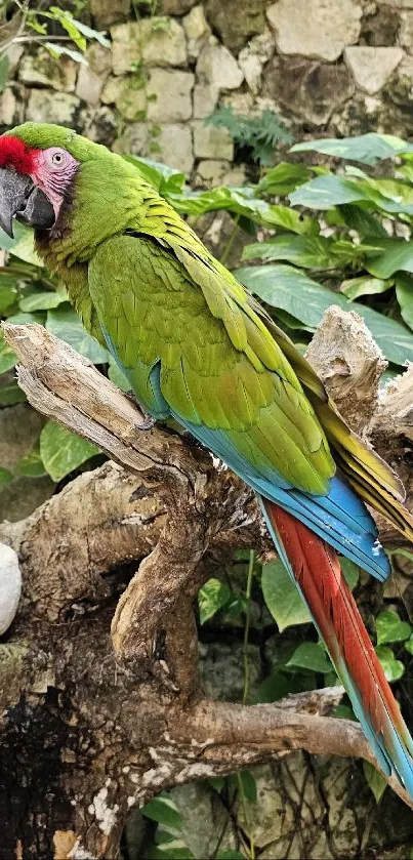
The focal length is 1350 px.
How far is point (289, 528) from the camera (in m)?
1.598
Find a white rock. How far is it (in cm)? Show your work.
Pixel: (148, 44)
Opposite edges: (112, 49), (184, 38)
Span in the image = √((184 - 112)² + (49 - 38)²) = 73 px
Physical span ≈ 14.0 cm
Depth = focal length · physical span / span in the image = 1350 · 14.0 / 73 = 258.9 cm
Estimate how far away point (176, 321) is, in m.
1.631
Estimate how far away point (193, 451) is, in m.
1.654
